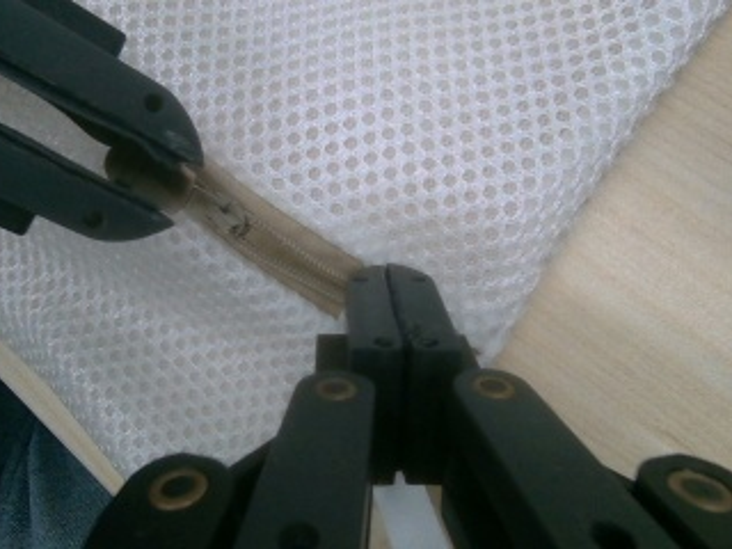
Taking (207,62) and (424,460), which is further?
(207,62)

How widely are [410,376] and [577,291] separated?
55 millimetres

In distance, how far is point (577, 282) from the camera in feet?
0.344

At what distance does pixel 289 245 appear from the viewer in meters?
0.105

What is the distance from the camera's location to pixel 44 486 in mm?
180

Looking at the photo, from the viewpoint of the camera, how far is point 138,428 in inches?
4.25

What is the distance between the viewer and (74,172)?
0.235 ft

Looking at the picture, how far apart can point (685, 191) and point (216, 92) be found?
10.3 centimetres

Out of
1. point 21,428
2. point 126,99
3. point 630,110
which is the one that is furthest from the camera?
point 21,428

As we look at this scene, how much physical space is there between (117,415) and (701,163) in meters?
0.135

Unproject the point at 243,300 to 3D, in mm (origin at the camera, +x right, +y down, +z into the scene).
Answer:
(-27, 6, 106)

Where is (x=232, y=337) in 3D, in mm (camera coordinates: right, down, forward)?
(-29, 14, 107)

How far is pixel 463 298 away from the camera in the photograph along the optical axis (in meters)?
0.100

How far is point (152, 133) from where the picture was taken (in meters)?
0.075

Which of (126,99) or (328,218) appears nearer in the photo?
(126,99)

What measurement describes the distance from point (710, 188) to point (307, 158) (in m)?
0.082

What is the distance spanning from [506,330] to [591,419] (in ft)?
0.082

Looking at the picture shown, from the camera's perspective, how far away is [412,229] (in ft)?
0.342

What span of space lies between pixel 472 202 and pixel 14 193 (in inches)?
3.14

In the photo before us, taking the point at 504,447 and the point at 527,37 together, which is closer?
the point at 504,447

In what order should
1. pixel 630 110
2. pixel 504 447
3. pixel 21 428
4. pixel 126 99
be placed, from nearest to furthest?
pixel 504 447 → pixel 126 99 → pixel 630 110 → pixel 21 428

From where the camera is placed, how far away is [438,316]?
0.242 ft

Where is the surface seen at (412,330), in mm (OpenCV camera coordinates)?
(6, 8, 69)
